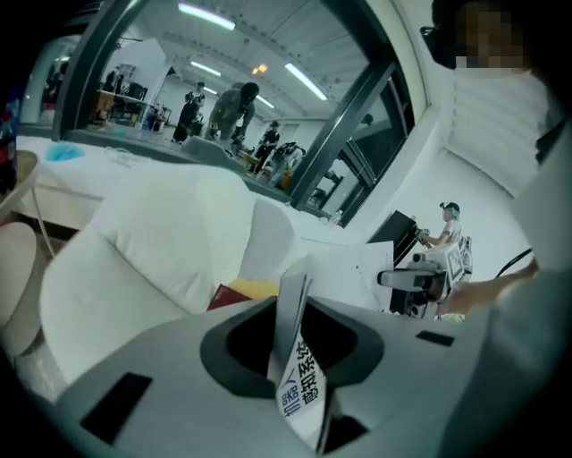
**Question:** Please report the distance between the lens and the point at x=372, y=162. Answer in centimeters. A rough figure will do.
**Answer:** Roughly 138 cm.

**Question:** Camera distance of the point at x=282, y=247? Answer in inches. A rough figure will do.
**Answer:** That's 23 in.

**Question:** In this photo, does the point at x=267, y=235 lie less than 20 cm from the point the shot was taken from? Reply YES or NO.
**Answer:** NO

